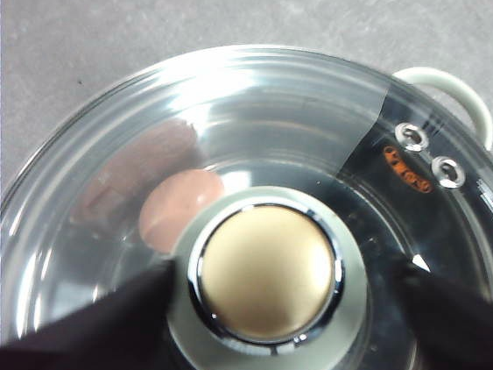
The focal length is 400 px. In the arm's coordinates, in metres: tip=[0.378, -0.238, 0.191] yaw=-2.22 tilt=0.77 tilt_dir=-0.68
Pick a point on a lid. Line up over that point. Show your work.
Lid: at (281, 168)
Where the gripper would land: (286, 267)
Gap right in the image ≈ -0.001 m
Gap up in the image ≈ 0.082 m
Image right, in the arm's axes = (cos(yaw), sin(yaw)) = (cos(-2.22), sin(-2.22)) = (-0.605, -0.797)
Image up, in the arm's axes = (-sin(yaw), cos(yaw)) = (0.797, -0.605)
Move = gap right * image right + gap up * image up = -0.001 * (-0.605, -0.797) + 0.082 * (0.797, -0.605) = (0.066, -0.049) m
Target = tip + move = (0.378, -0.238) + (0.066, -0.049) = (0.444, -0.287) m
Distance to move = sqrt(0.066^2 + (-0.049)^2) = 0.082 m
Already lined up (within 0.02 m)? 0.082 >= 0.02, so no
